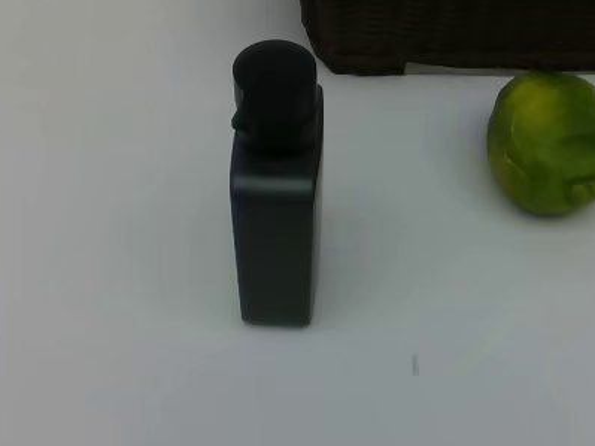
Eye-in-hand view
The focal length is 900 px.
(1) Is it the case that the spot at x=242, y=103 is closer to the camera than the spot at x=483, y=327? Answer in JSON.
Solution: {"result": true}
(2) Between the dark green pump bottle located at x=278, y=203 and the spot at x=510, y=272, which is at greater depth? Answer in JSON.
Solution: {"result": "spot at x=510, y=272"}
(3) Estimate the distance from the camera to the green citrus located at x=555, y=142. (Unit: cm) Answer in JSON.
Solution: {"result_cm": 44.3}
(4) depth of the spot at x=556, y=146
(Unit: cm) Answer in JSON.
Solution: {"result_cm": 44.3}
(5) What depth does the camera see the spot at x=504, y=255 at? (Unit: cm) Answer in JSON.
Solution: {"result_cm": 46.3}
